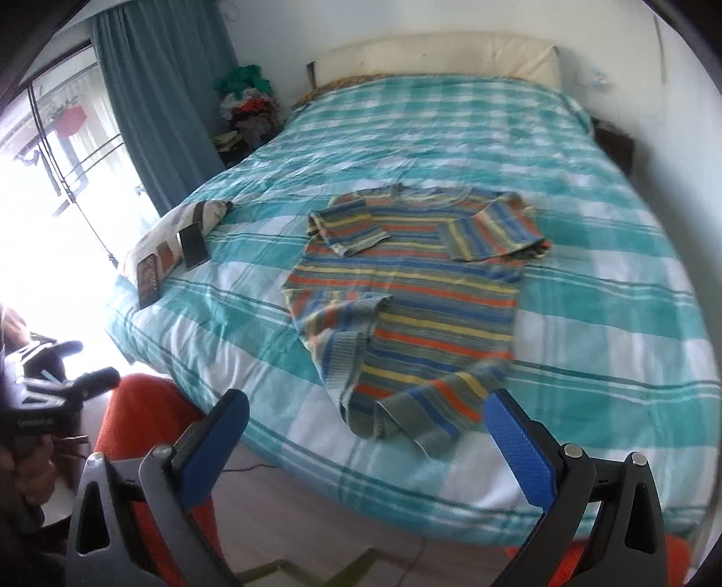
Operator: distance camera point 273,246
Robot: approx. 21.7 in
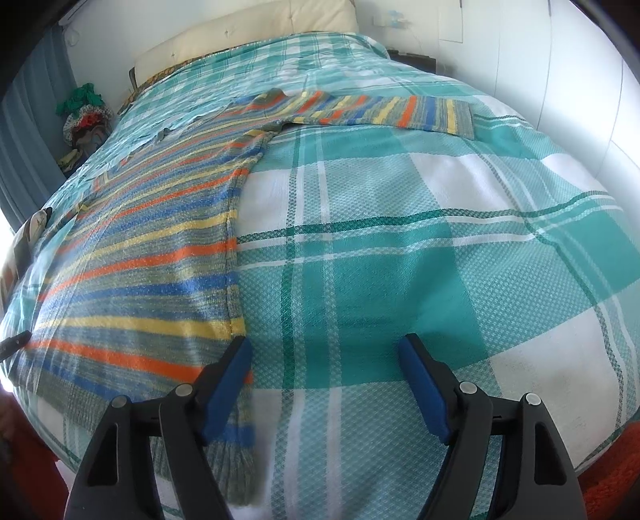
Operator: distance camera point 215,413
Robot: approx. 2.5 in
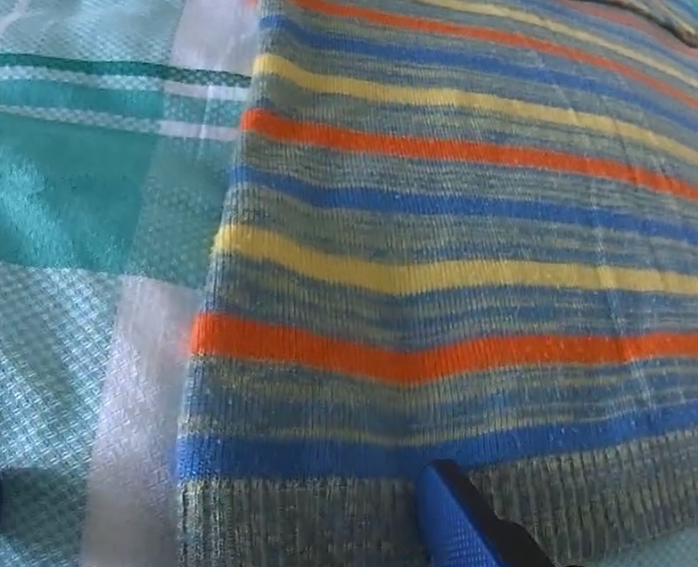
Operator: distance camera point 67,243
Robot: approx. 4.7 in
